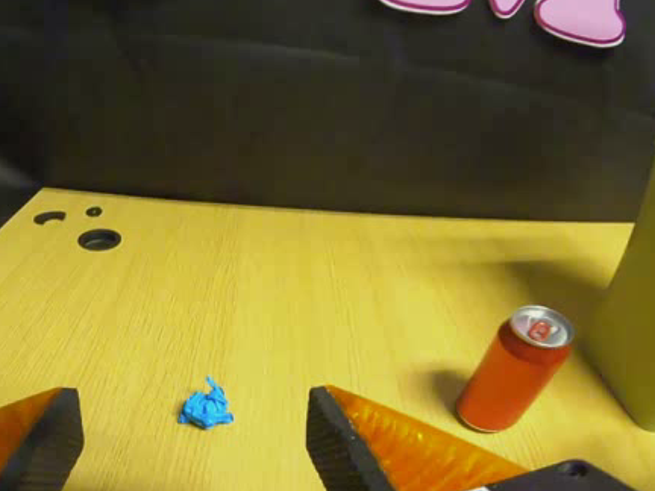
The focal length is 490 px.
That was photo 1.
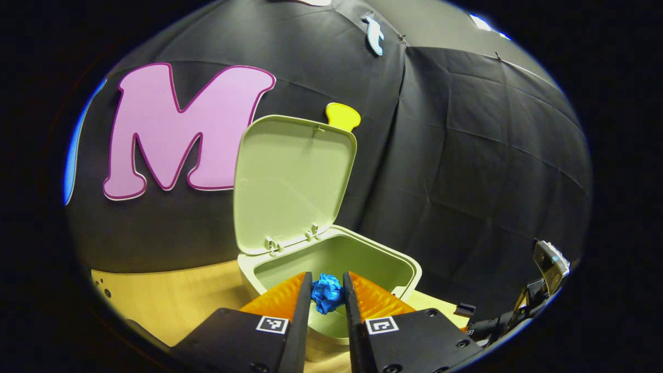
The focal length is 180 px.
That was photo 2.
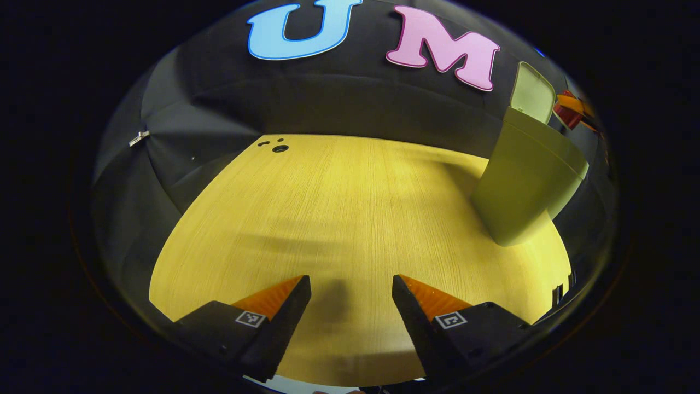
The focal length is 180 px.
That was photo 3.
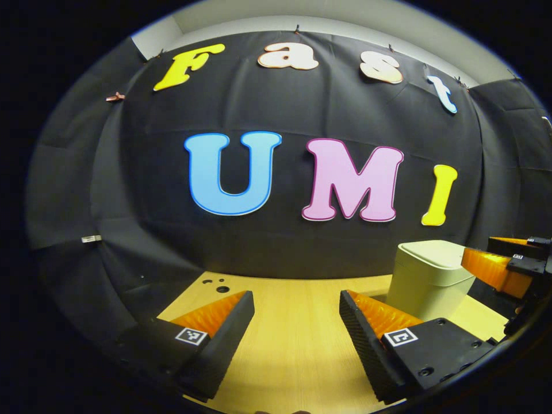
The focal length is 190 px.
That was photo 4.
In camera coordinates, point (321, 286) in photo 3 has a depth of 212 mm.
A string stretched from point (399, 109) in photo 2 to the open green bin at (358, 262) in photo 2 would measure 838 mm.
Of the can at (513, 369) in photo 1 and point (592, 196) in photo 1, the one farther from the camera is point (592, 196) in photo 1.
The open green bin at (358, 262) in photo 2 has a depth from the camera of 312 mm.
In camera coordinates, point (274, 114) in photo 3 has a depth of 472 mm.
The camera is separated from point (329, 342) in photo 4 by 342 mm.
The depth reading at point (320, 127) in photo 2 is 232 mm.
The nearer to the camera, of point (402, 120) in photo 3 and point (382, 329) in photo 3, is point (382, 329) in photo 3.
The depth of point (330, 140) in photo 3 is 564 mm.
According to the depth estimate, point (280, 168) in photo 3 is 426 mm from the camera.
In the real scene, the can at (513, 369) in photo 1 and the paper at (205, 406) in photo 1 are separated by 224 mm, point to point.
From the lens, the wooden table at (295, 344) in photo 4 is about 347 mm away.
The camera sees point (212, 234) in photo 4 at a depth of 652 mm.
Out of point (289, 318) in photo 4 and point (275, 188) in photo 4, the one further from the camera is point (275, 188) in photo 4.
